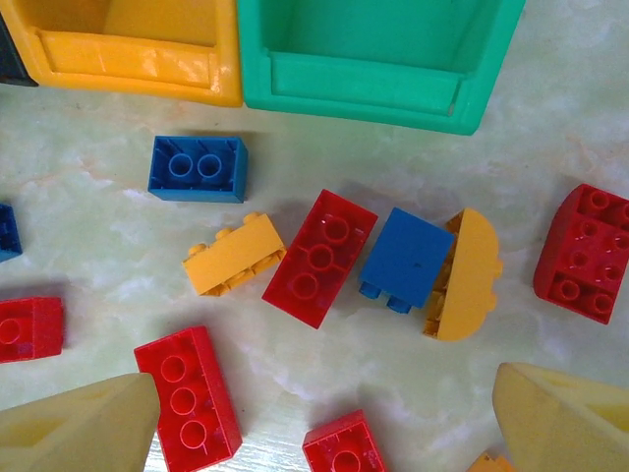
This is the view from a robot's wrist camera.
How wide do my fingers need to spread to hold the red brick?
Answer: approximately 3.3 cm
what is distance of the red brick to the camera
Answer: approximately 19.6 cm
The red brick: how long?
Answer: approximately 6.4 cm
